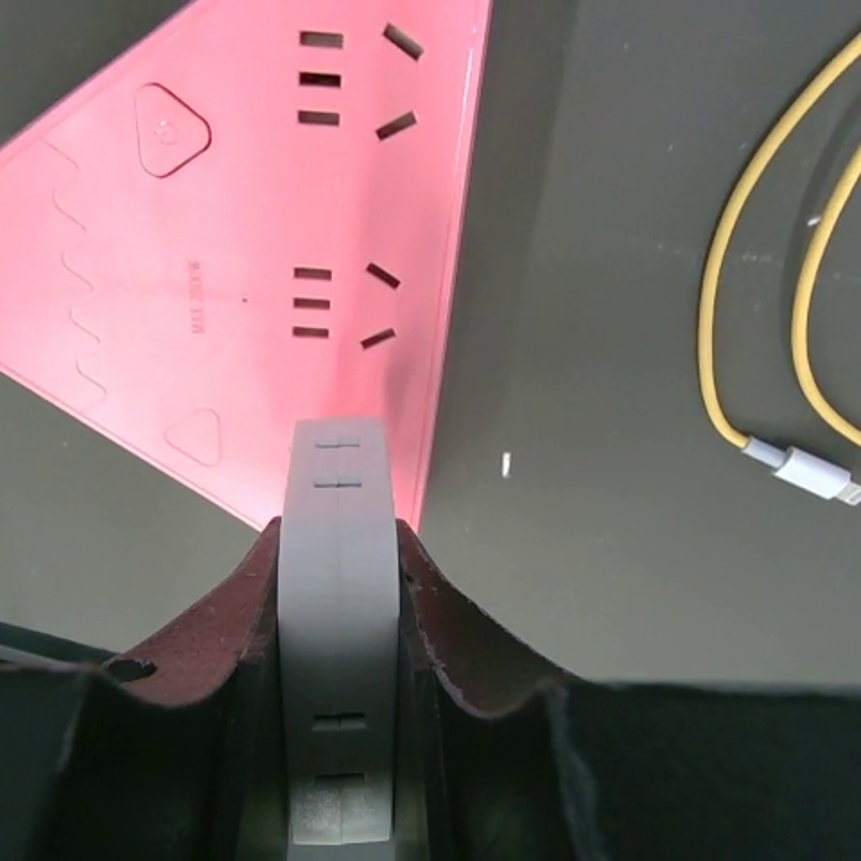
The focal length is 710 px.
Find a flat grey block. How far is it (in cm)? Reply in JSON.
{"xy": [336, 592], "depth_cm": 9.7}
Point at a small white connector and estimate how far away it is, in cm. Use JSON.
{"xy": [802, 470], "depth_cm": 16.9}
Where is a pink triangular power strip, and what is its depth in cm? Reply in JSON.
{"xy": [237, 234], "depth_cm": 13.4}
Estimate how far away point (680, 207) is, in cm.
15.3
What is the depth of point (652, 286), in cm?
16.2
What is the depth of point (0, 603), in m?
0.268
